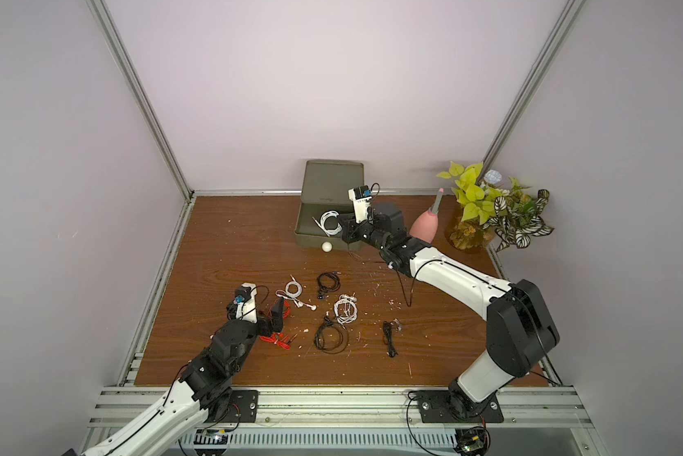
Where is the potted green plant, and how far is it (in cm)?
(472, 227), 96.2 cm
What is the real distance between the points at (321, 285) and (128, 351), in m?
0.616
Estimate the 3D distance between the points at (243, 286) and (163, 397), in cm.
25.7
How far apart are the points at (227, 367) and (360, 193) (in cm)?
49.3
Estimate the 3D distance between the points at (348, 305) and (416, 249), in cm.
36.7
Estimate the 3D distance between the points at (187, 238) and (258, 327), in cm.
54.3
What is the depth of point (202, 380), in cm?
59.8
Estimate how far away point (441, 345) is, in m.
0.850
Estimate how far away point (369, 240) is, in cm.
72.6
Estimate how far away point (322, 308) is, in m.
0.921
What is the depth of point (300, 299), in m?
0.942
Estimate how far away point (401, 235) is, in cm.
67.8
